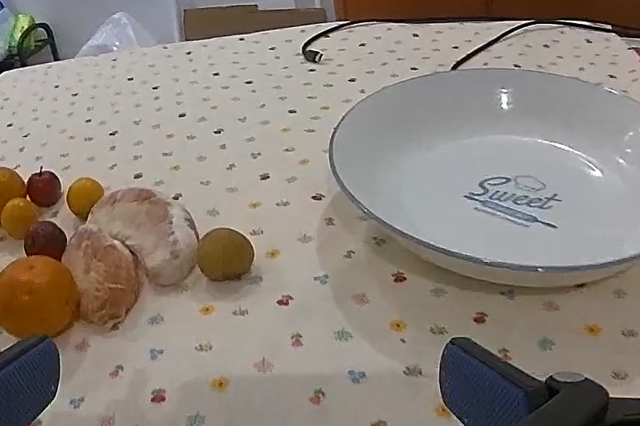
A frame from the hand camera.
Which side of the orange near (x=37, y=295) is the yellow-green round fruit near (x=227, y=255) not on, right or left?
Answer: left
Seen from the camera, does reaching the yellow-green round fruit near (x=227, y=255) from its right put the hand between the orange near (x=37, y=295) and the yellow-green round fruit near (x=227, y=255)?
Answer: no
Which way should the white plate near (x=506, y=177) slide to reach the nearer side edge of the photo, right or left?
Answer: right
